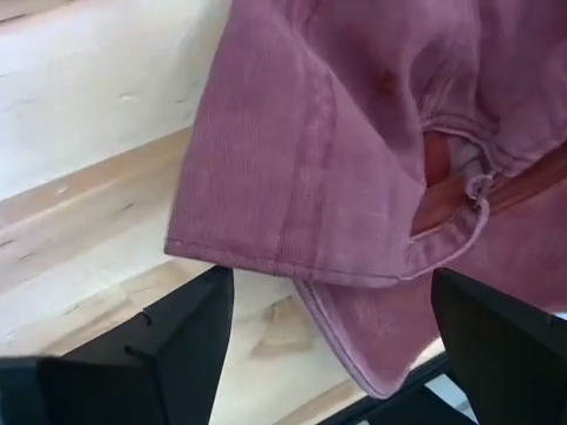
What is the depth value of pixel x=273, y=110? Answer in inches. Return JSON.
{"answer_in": 4.5}
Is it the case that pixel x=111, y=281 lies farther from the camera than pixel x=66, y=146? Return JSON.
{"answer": true}
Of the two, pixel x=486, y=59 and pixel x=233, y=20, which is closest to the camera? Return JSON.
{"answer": "pixel x=233, y=20"}
